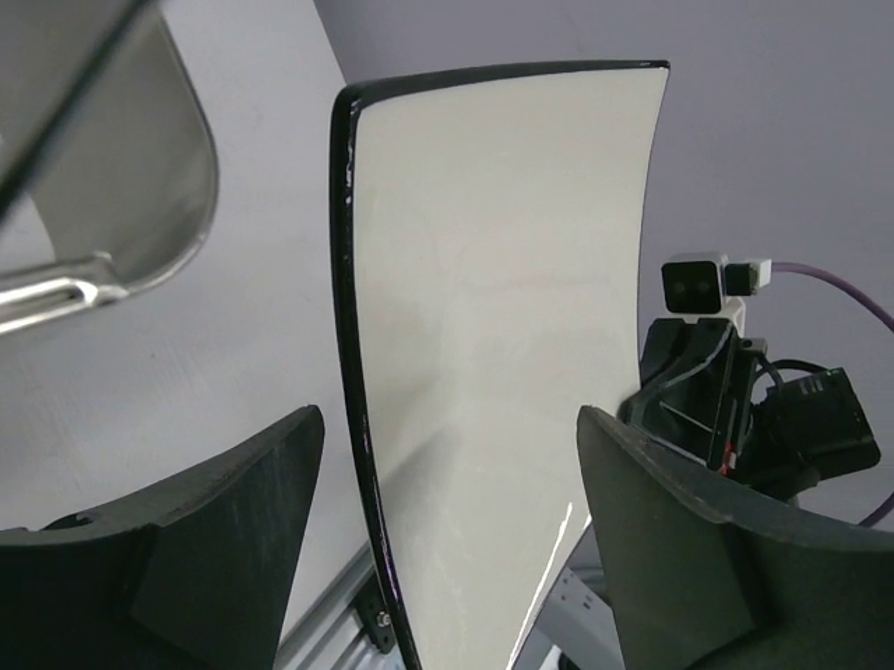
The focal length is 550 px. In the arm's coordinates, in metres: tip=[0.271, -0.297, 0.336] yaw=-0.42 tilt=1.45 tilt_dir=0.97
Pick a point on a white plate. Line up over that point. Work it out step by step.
White plate: at (489, 184)
Where the gripper would land: (423, 411)
Gap right in the image ~ -0.007 m (measured parallel to the ground, though from here the point appears right of the landing spot)
Gap up in the image ~ 0.064 m
Image right, in the arm's axes = (cos(yaw), sin(yaw)) = (cos(-0.42), sin(-0.42)) = (0.913, -0.408)
Image up, in the arm's axes = (-sin(yaw), cos(yaw)) = (0.408, 0.913)
Move = gap right * image right + gap up * image up = -0.007 * (0.913, -0.408) + 0.064 * (0.408, 0.913) = (0.020, 0.061) m
New position = tip + move = (0.271, -0.297) + (0.020, 0.061) = (0.291, -0.236) m
Distance to move = sqrt(0.020**2 + 0.061**2) = 0.064 m
Lined up before the move (within 0.02 m)? 0.064 >= 0.02, so no
